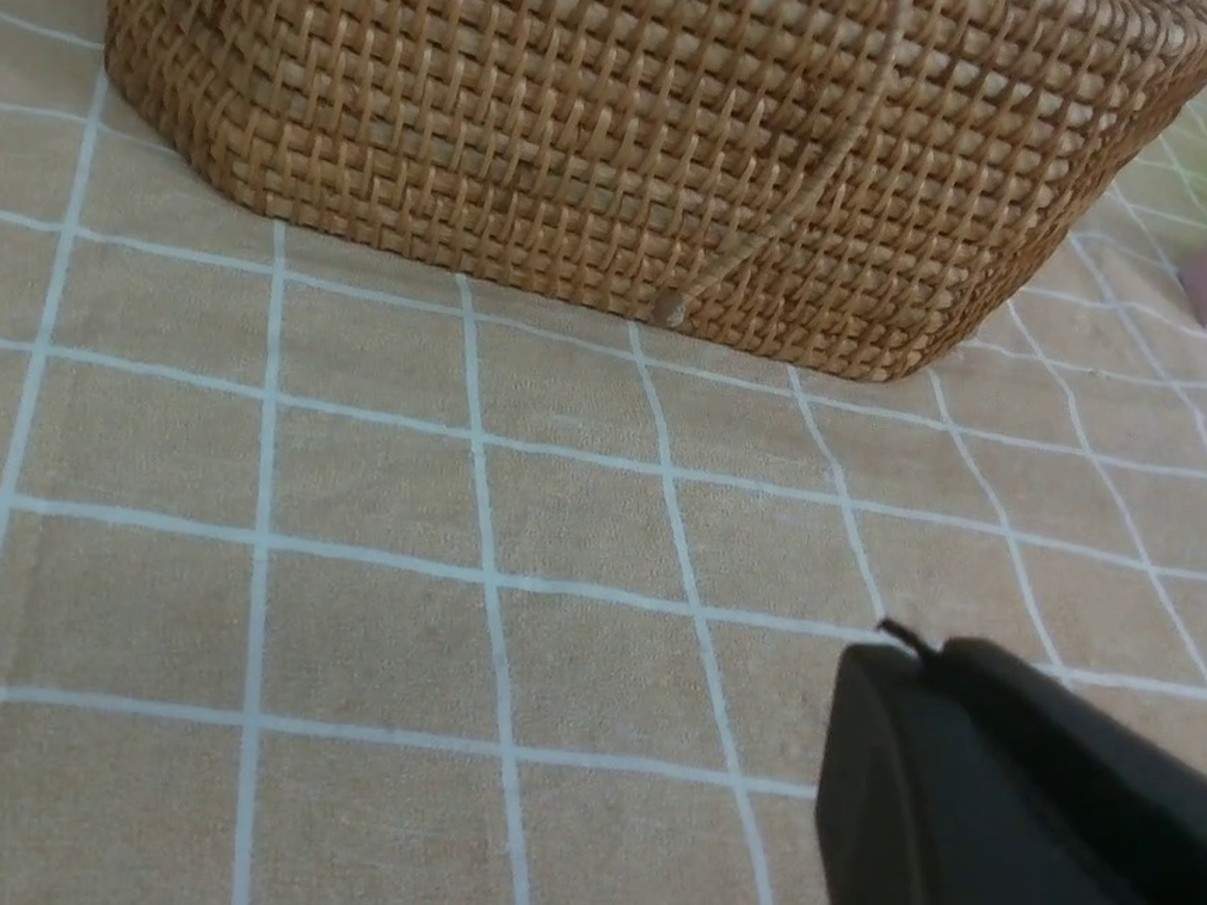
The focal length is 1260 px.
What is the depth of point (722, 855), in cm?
23.7
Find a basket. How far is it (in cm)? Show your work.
Position in the image: (643, 133)
Edge pixels: (166, 138), (1152, 138)
Span in the image = 1152 − 166 = 986 px
True span ≈ 23.6 cm
Depth = focal length × true span / span in the image = 1260 × 23.6 / 986 = 30.2 cm
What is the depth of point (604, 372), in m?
0.326
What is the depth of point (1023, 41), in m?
0.267
